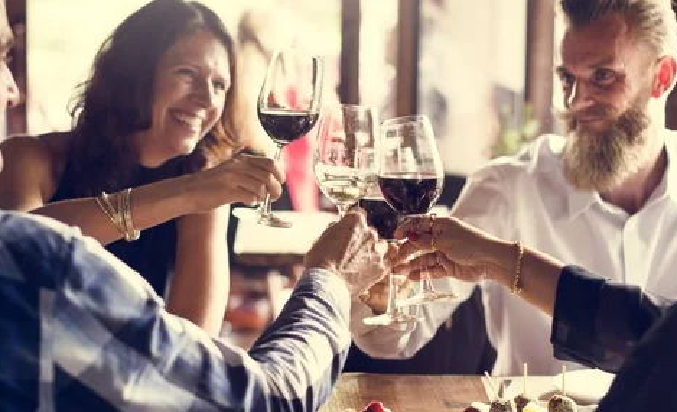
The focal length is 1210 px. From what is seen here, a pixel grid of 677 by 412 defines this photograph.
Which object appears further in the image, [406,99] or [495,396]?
[406,99]

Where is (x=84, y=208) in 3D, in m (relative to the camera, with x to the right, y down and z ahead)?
(-0.48, 0.01, 2.29)

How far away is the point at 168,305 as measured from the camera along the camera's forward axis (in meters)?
2.69

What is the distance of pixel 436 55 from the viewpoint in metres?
6.39

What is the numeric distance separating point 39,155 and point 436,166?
1159 mm

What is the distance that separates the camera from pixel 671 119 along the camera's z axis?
5553 millimetres

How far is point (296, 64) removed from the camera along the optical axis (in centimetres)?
205

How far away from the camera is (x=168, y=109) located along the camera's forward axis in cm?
276

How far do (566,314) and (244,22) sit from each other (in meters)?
4.00

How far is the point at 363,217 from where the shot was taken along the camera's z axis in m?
1.81

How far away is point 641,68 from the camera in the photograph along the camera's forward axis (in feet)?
9.32

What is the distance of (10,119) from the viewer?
593cm

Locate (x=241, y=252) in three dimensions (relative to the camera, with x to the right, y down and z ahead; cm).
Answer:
(-38, 18, 472)

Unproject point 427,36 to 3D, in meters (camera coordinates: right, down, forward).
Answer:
(0.48, -0.90, 6.44)

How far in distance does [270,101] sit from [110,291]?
894 millimetres

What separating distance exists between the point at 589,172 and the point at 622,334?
3.22ft

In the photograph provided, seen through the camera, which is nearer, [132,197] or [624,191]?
[132,197]

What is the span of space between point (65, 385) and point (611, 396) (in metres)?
0.59

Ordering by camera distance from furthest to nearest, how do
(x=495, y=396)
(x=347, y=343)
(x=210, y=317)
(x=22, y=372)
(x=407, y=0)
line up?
(x=407, y=0)
(x=210, y=317)
(x=495, y=396)
(x=347, y=343)
(x=22, y=372)

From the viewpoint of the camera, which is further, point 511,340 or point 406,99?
point 406,99

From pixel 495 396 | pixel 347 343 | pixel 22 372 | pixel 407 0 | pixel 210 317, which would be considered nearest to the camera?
pixel 22 372

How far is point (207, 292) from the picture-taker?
271 cm

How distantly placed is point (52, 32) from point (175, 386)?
16.5 ft
